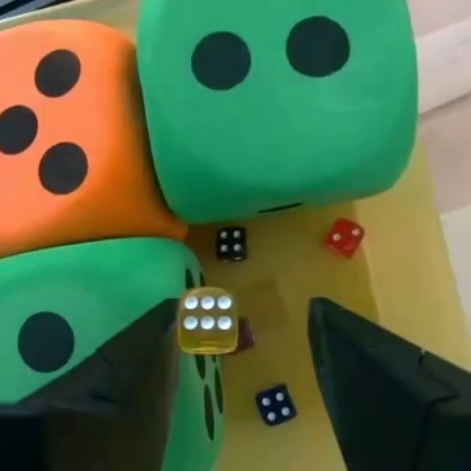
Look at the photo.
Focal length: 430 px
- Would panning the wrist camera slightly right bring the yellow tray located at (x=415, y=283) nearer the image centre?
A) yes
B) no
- A
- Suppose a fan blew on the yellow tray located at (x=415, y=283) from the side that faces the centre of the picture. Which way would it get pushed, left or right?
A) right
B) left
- A
